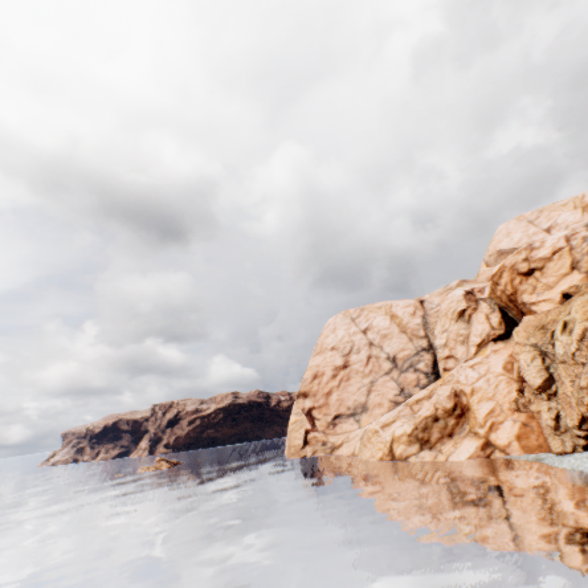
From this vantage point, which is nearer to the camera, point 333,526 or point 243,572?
point 243,572

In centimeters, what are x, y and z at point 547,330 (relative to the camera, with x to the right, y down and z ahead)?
(2587, 398, 4262)

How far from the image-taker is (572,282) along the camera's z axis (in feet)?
170

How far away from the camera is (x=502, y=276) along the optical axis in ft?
193

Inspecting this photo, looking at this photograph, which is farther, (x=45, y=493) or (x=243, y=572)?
(x=45, y=493)

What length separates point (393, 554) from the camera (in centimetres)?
2026

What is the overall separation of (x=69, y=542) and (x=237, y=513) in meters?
13.2

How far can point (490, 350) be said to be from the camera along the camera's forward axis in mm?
56810

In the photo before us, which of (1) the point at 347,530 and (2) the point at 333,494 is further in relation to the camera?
(2) the point at 333,494

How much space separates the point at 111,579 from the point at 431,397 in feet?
149

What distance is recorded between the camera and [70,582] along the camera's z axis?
22.6 meters

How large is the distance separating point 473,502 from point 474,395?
983 inches

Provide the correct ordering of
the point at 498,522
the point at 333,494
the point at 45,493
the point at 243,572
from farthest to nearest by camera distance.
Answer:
the point at 45,493 > the point at 333,494 > the point at 498,522 > the point at 243,572

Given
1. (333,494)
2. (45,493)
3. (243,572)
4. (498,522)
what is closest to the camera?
(243,572)

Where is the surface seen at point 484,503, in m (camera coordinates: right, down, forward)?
(12.73, 14.16, 26.89)

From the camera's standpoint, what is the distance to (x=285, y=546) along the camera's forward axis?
2383 cm

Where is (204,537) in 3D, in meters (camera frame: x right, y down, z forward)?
(-6.22, 17.11, 28.12)

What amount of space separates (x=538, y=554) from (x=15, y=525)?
1899 inches

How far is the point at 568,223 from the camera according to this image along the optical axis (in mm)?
76815

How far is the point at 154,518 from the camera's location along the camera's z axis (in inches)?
1425

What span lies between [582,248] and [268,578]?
54.4 meters

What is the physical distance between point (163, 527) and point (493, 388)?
39.2 metres

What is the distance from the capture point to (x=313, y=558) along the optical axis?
2124 cm
